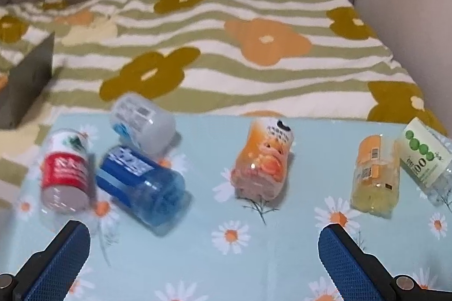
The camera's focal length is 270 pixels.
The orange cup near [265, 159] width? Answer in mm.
Something like 55 mm.
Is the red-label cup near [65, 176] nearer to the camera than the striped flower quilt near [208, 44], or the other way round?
The red-label cup, I think.
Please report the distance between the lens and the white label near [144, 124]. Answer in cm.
Depth: 32.1 cm.
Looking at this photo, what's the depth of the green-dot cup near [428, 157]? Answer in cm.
About 26.7 cm from the camera.
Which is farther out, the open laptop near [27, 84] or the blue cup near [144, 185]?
The open laptop, it's more distant.
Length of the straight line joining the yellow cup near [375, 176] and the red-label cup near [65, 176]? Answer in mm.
Roughly 347 mm.
